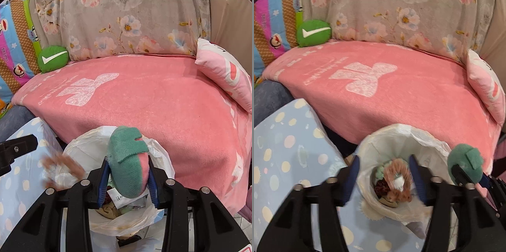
Prompt: I want to know how far the spot at pixel (447, 63) is from the camera. [cm]
Response: 62.1 cm

Prompt: How far are the open trash bag at (422, 135) and the pink blanket at (402, 101) from each other (cm)?
Response: 13.0 cm

Prompt: distance camera the pink blanket at (402, 101)
[cm]
Response: 37.0 cm

Prompt: Let me know the depth of the open trash bag at (422, 135). [cm]
Response: 30.8 cm

